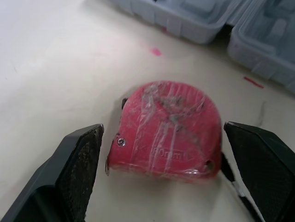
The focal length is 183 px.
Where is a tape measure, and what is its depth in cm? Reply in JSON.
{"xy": [163, 129], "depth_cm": 9.2}
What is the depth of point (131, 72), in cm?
13.9
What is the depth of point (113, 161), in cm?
8.8
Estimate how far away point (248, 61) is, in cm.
13.2
